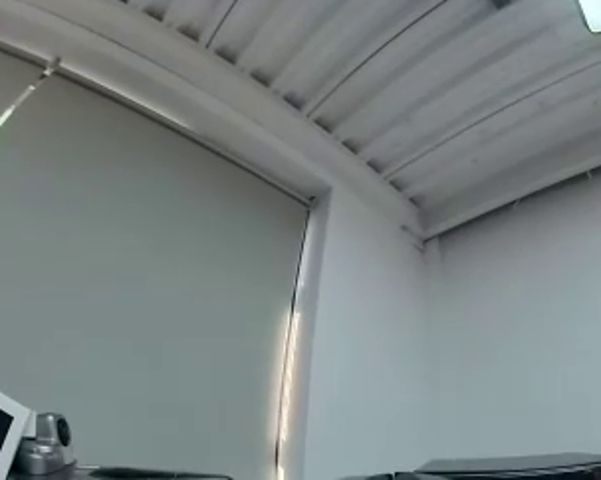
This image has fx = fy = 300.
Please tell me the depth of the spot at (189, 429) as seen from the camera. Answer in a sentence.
The estimated depth of the spot at (189, 429) from the camera is 114cm.
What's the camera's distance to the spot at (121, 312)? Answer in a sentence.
The distance from the camera to the spot at (121, 312) is 125cm.
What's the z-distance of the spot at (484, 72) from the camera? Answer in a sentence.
The estimated depth of the spot at (484, 72) from the camera is 143cm.
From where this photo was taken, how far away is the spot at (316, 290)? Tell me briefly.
The spot at (316, 290) sits 157cm from the camera.
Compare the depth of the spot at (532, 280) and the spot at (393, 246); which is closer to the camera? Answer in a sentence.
Between the spot at (532, 280) and the spot at (393, 246), the one closer to the camera is the spot at (532, 280).
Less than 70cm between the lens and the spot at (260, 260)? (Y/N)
N
